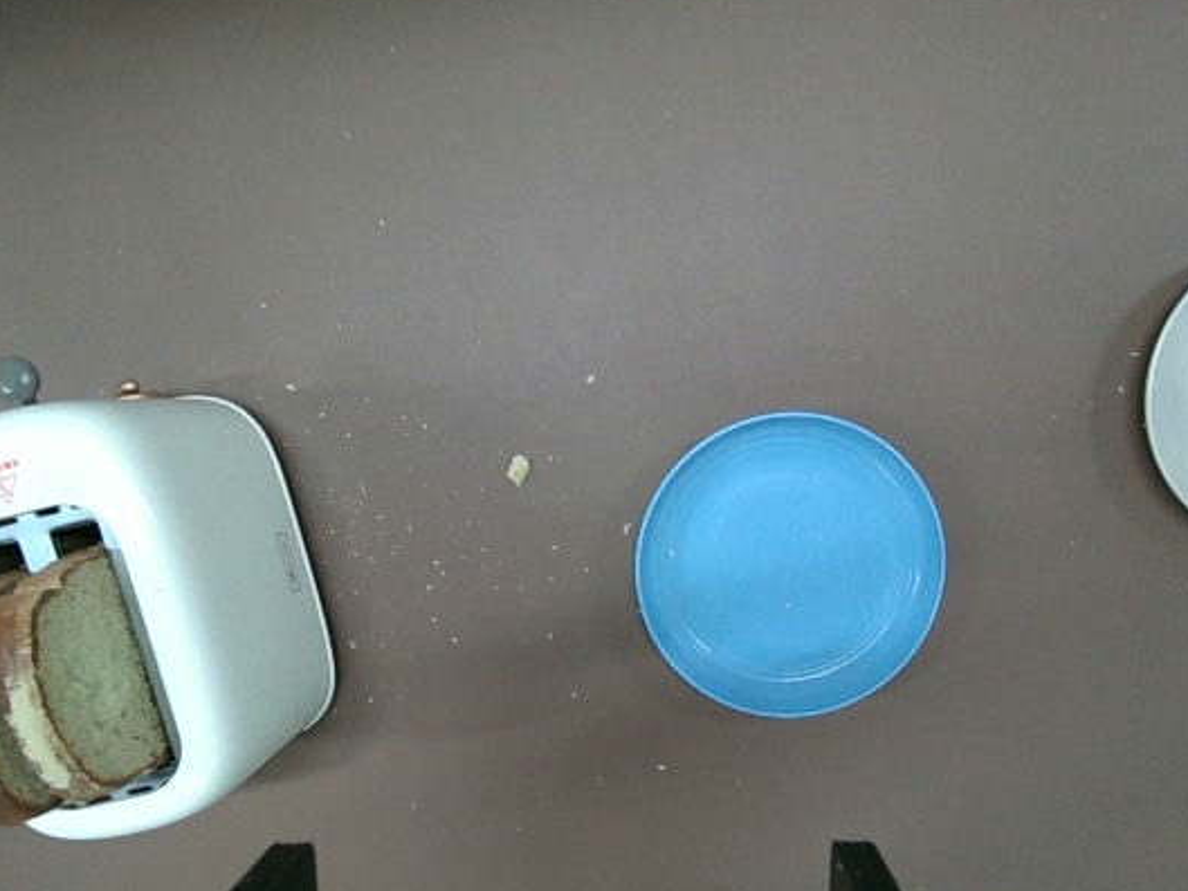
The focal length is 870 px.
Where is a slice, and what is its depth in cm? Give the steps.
Pixel: (64, 651)
Edges: (37, 574), (107, 792)
Size in pixels = sqrt((107 - 37)^2 + (792 - 574)^2) = 229 px
True size: about 10.4 cm
Depth = focal length * true size / size in pixels = 870 * 10.4 / 229 = 39.5 cm
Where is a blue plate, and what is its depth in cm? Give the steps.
Pixel: (791, 535)
Edges: (636, 565), (944, 565)
Size in pixels = 944 - 636 = 308 px
True size: about 19.8 cm
Depth = focal length * true size / size in pixels = 870 * 19.8 / 308 = 55.9 cm
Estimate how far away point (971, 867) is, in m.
0.608
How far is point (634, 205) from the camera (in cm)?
54.6
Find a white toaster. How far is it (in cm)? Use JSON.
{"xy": [171, 479], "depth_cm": 43.7}
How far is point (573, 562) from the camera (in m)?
0.581
